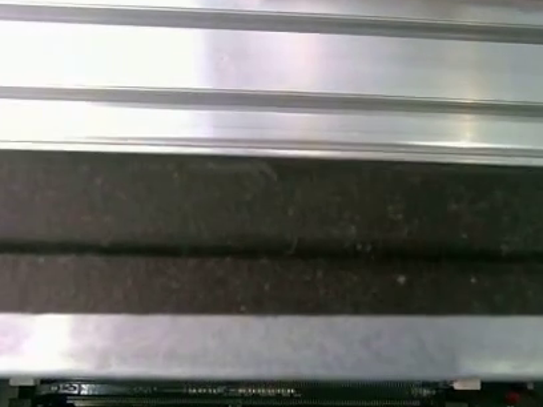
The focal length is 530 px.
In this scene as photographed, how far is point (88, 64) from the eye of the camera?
24.6 cm

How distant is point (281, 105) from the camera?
239 millimetres

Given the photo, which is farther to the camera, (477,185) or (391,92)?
(391,92)

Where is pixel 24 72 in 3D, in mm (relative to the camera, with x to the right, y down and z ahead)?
(-107, -56, 245)

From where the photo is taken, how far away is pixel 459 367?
4.1cm

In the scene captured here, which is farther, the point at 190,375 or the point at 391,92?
the point at 391,92

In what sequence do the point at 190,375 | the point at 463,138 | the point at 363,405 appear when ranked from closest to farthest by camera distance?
the point at 190,375, the point at 363,405, the point at 463,138

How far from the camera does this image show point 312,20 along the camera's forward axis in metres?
0.248

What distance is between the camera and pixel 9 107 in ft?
0.790

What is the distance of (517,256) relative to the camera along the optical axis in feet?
0.141

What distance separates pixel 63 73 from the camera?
0.244 meters

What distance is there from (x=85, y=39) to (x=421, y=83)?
152mm

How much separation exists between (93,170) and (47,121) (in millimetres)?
213

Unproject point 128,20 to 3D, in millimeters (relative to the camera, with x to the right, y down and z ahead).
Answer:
(-64, -82, 251)

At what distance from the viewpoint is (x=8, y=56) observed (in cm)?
24.7

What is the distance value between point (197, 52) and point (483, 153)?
13.6 centimetres

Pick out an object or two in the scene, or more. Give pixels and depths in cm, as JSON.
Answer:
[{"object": "case wall", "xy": [320, 233], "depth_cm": 4.3}]

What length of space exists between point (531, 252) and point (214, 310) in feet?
0.088
